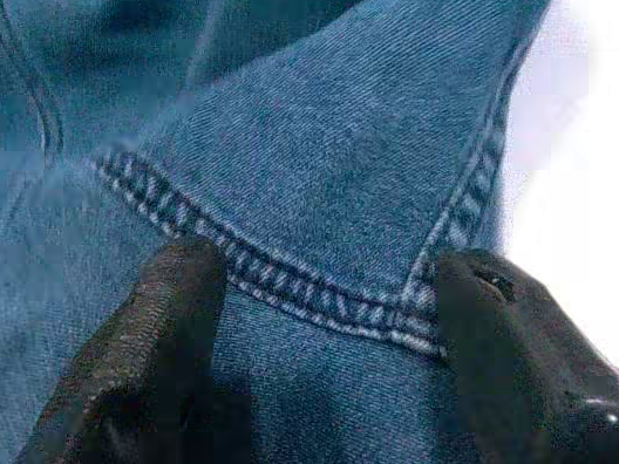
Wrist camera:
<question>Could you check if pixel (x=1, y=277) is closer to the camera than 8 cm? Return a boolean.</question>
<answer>False</answer>
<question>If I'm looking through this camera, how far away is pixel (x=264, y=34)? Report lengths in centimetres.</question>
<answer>About 12.7 cm.</answer>
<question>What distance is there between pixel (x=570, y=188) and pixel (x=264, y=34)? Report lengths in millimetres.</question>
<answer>About 89 mm.</answer>
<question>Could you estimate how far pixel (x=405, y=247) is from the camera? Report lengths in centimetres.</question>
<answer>About 11.1 cm.</answer>
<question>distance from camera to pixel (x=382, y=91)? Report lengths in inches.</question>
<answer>About 4.3 in.</answer>
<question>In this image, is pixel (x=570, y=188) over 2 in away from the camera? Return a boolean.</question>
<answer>True</answer>
